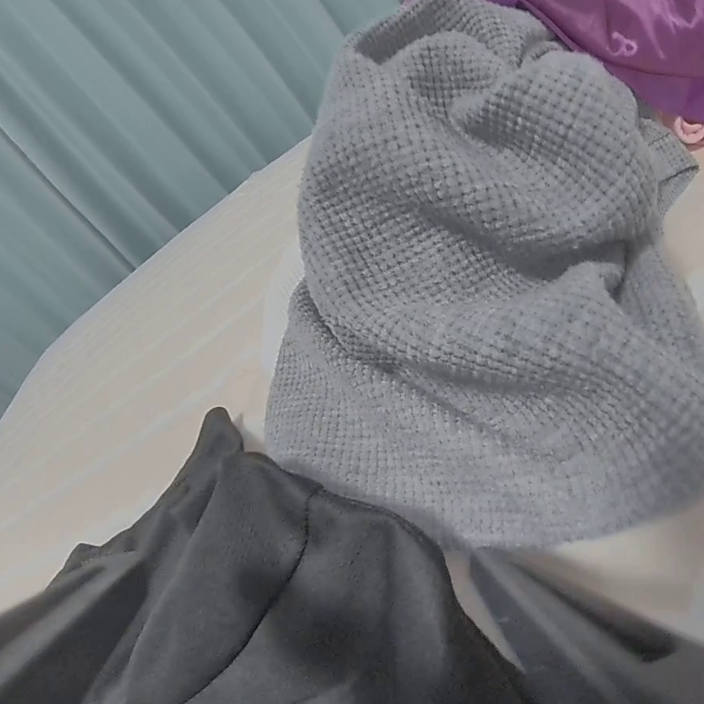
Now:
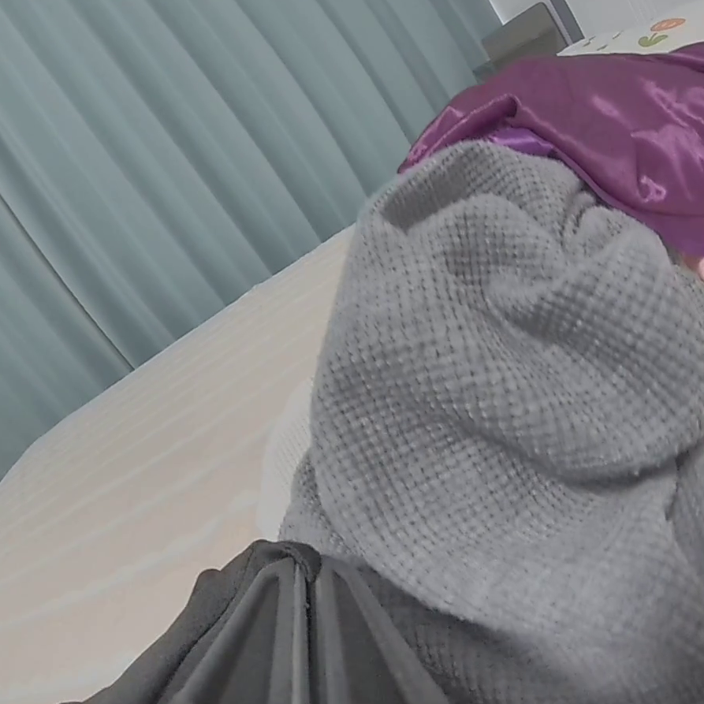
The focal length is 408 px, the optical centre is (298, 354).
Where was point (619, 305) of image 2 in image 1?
[550, 101]
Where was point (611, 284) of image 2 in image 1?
[543, 85]
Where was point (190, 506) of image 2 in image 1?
[201, 365]
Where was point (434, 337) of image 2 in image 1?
[396, 133]
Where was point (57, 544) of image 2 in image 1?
[81, 424]
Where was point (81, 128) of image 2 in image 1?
[63, 31]
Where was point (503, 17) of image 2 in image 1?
out of view
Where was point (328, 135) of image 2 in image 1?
[324, 18]
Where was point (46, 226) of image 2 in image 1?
[38, 135]
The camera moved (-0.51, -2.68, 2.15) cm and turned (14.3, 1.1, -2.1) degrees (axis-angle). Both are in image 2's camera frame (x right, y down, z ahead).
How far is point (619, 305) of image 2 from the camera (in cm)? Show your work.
In image 1: (550, 101)
Lens distortion: too large to triangulate
Estimated depth ≈ 6.9 cm
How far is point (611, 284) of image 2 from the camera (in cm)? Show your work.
In image 1: (543, 85)
Lens distortion: too large to triangulate
Estimated depth ≈ 7.0 cm
